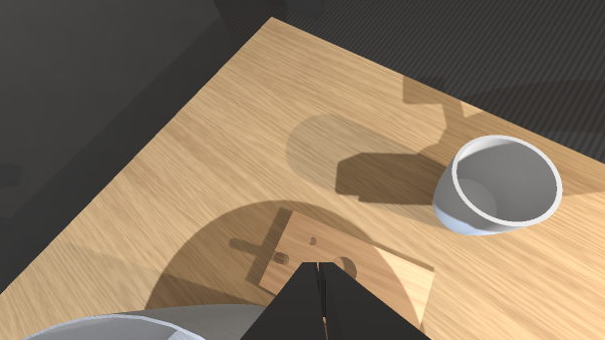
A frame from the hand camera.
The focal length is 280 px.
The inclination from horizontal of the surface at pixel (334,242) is 0°.
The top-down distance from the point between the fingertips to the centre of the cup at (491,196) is 15.2 centimeters.
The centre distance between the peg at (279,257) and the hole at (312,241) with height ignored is 3.5 centimeters.
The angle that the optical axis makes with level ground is 67°.
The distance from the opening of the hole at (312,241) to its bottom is 0.4 centimeters.
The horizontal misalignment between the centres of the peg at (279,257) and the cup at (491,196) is 19.4 centimeters.
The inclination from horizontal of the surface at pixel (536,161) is 89°.
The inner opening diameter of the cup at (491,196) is 6.6 centimeters.
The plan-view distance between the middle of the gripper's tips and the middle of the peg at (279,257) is 5.5 centimeters.
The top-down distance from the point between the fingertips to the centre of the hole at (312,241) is 4.2 centimeters.
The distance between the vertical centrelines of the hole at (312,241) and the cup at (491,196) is 16.1 centimeters.
